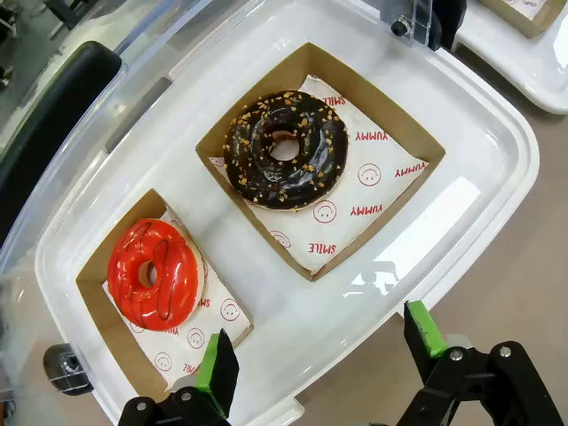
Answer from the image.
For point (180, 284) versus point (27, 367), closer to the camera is point (180, 284).
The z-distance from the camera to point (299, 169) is 225 mm.
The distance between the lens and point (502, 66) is 204 mm.
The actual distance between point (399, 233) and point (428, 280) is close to 41 mm.
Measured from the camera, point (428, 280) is 203 mm away.
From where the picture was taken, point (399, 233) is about 224 mm away.
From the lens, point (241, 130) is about 235 mm away.
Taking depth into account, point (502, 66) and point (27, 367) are 645 mm apart.
